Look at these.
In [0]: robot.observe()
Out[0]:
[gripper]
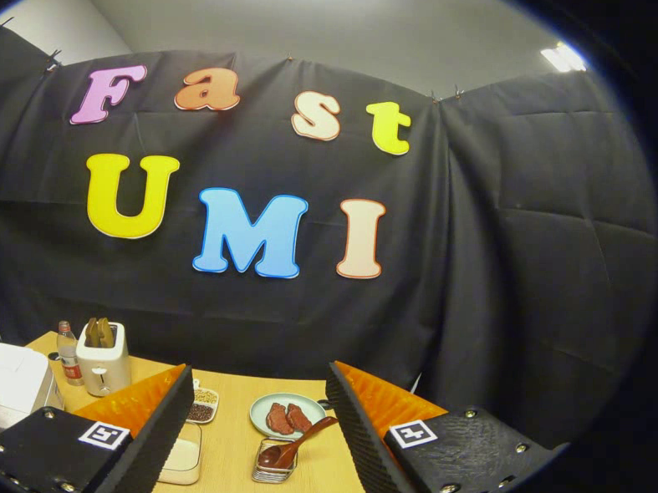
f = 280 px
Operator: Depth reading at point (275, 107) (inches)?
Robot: 31.0
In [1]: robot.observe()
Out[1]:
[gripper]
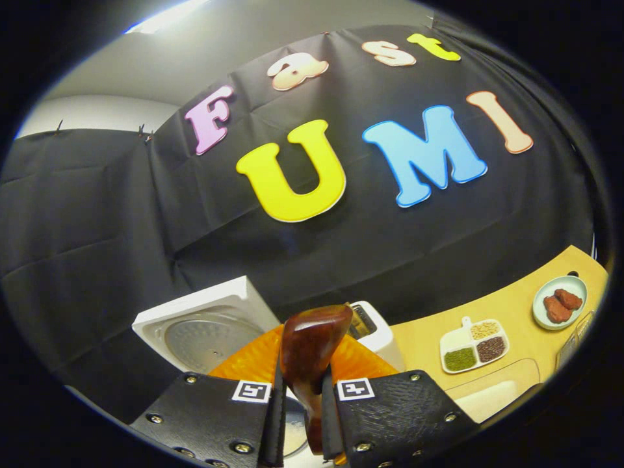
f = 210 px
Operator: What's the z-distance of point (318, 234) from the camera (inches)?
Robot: 24.6
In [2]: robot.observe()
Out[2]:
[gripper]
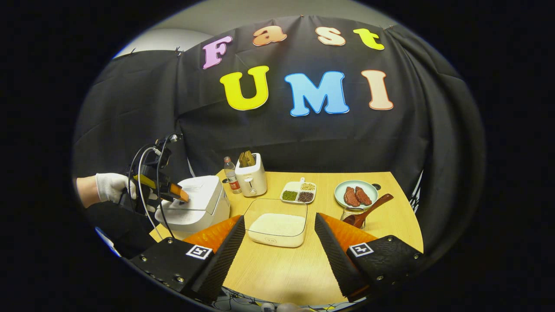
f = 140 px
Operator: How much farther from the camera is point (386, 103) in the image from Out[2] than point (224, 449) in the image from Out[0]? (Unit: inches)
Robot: 6.9
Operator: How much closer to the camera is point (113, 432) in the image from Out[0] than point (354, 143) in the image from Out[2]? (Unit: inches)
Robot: 26.7
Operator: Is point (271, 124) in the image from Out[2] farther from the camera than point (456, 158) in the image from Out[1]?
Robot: yep
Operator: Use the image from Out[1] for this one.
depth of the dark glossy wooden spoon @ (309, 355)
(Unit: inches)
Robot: 2.9
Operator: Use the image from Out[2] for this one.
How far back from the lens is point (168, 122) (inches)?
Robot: 34.0
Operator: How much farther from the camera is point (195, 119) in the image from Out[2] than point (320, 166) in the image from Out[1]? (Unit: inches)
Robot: 12.7
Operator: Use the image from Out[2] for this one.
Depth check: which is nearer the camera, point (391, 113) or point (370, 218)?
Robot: point (370, 218)
